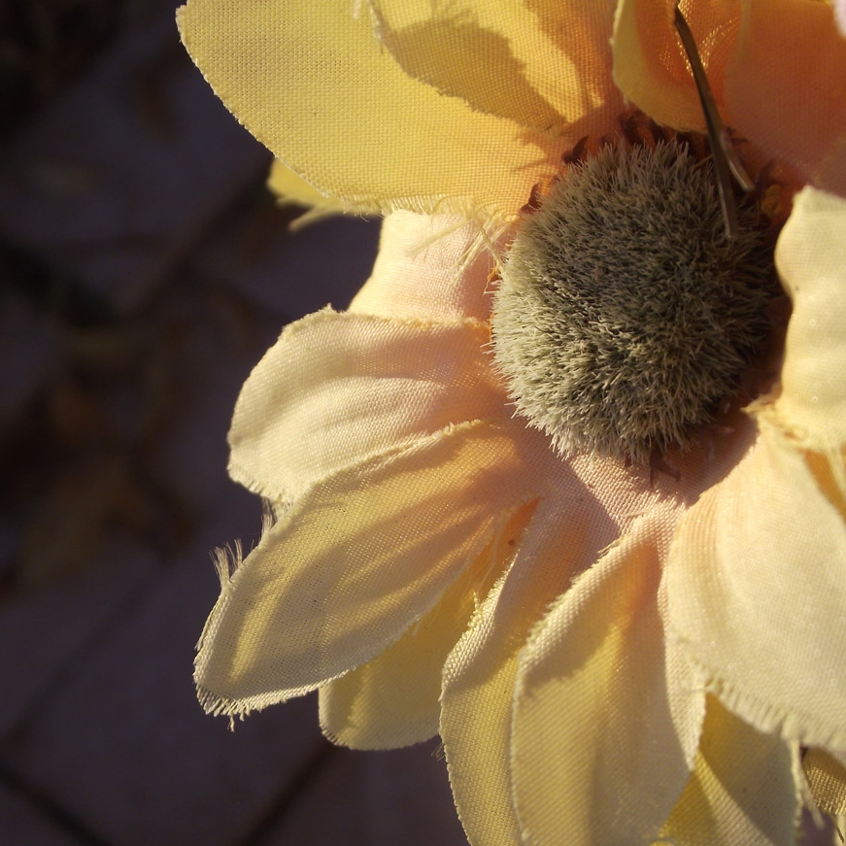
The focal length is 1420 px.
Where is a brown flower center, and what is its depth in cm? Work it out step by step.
Position in the image: (631, 303)
Opposite edges: (582, 451), (686, 145)
Span in the image = sqrt((686 - 582)^2 + (451 - 145)^2) = 323 px
Real span ≈ 2.6 cm
Distance from the camera = focal length * real span / span in the image = 1420 * 2.6 / 323 = 11.4 cm
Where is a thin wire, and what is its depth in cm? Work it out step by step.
Position in the image: (714, 128)
Opposite edges: (676, 4), (736, 235)
Span in the image = sqrt((736 - 676)^2 + (235 - 4)^2) = 239 px
Real span ≈ 1.7 cm
Distance from the camera = focal length * real span / span in the image = 1420 * 1.7 / 239 = 10.1 cm
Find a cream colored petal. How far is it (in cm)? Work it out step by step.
Position in the image: (507, 633)
Opposite edges: (462, 827), (582, 465)
Span in the image = sqrt((582 - 462)^2 + (827 - 465)^2) = 381 px
Real span ≈ 3.2 cm
Distance from the camera = focal length * real span / span in the image = 1420 * 3.2 / 381 = 11.9 cm
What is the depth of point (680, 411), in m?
0.113
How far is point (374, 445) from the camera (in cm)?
12.6
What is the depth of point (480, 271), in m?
0.129
